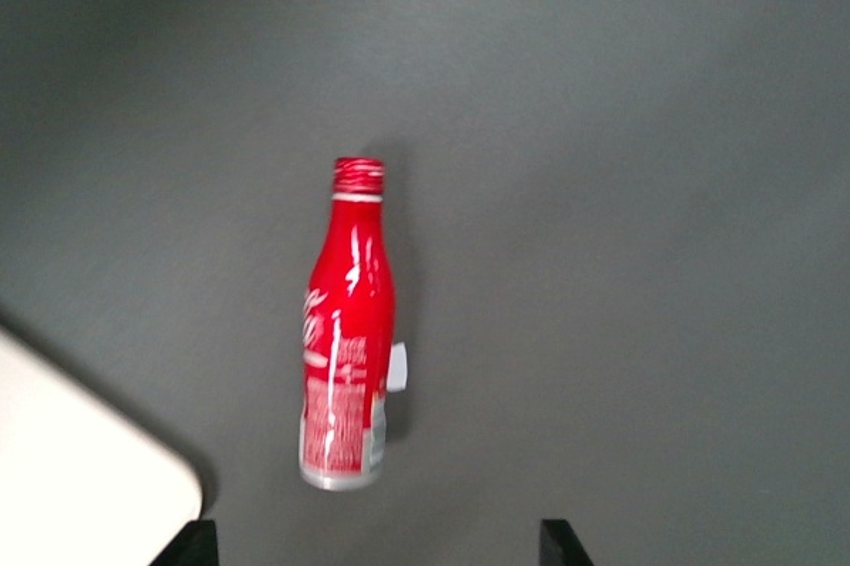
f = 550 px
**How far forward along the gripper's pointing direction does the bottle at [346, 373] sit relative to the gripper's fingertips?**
Approximately 0.146 m

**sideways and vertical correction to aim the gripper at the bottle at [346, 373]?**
Left 0.024 m; up 0.018 m

